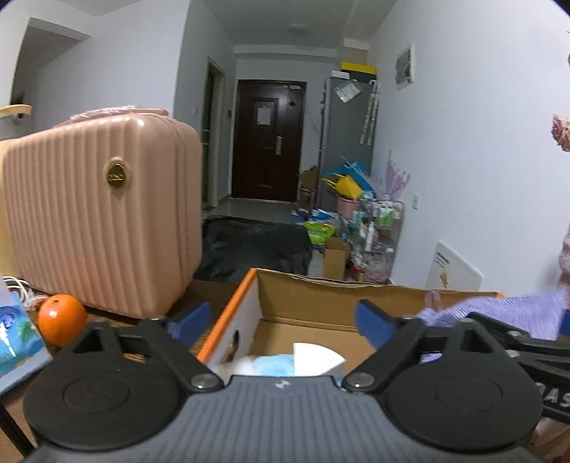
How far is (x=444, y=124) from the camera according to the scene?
116.4 cm

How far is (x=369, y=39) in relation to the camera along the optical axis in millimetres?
2555

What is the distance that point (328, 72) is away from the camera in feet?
12.443

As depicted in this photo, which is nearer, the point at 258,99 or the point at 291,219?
the point at 291,219

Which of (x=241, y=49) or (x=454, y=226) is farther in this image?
(x=241, y=49)

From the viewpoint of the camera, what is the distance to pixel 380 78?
227.0 cm

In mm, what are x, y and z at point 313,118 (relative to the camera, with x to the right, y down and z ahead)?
(501, -1993, 4128)

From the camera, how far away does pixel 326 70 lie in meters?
3.787

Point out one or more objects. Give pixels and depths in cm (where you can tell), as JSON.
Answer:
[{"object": "cardboard box", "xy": [321, 289], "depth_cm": 29.5}, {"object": "pink ribbed suitcase", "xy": [100, 217], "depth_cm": 22.4}, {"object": "blue tissue pack", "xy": [16, 338]}, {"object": "white wedge", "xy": [317, 358], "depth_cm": 18.3}, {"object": "pouch", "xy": [499, 313]}]

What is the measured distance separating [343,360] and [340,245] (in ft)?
6.424

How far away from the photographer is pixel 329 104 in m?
2.470

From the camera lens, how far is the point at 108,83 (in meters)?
1.991

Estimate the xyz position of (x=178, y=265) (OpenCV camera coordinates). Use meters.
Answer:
(-0.119, 0.031, 0.284)

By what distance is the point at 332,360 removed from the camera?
0.179 m

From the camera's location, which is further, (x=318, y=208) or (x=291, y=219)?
(x=291, y=219)

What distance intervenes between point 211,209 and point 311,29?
117.98 inches

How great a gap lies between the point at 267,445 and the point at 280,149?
455.9cm

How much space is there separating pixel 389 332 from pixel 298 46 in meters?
4.609
